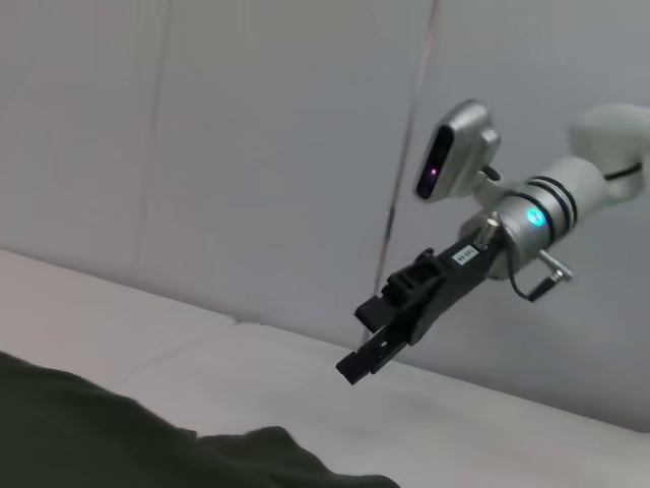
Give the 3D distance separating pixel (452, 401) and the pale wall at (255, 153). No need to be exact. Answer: 399 millimeters
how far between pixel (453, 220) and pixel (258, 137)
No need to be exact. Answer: 276 millimeters
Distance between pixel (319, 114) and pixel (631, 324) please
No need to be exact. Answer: 441 millimeters
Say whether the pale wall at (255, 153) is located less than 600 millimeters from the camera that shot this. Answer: No
